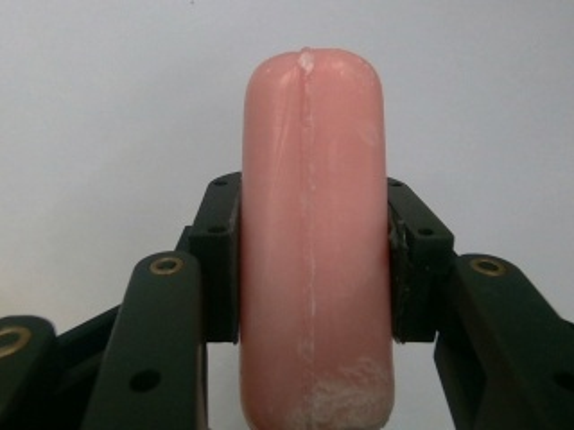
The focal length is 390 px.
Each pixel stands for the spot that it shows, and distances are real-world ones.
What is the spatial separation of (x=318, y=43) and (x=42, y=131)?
0.591 feet

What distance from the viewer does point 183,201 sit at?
21.6cm

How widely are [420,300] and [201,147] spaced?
6.98 inches

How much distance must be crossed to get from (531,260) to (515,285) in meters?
0.176

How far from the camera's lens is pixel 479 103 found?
0.806 feet

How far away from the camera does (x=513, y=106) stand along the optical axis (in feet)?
0.808

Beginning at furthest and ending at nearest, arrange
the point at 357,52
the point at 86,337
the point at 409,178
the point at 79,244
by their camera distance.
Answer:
the point at 357,52 > the point at 409,178 > the point at 79,244 > the point at 86,337

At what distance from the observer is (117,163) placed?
221 mm

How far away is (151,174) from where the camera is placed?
22.0cm

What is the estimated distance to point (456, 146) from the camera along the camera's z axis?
0.237 m

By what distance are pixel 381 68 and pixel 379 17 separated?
41 mm

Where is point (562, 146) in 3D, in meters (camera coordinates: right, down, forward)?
(0.169, -0.042, 0.240)

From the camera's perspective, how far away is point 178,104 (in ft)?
0.775

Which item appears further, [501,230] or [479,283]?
[501,230]

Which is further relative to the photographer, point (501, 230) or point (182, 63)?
point (182, 63)

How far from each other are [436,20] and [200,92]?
16.5 centimetres

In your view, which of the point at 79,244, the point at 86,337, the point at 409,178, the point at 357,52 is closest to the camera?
the point at 86,337

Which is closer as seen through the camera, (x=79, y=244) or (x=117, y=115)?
(x=79, y=244)

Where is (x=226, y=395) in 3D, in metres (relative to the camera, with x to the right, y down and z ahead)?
(-0.029, 0.086, 0.184)

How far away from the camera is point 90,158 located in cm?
22.1

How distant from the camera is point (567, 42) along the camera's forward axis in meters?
0.262

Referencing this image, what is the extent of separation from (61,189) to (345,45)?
0.642 feet

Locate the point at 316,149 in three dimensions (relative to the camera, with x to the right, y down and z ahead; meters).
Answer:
(0.005, -0.012, 0.072)
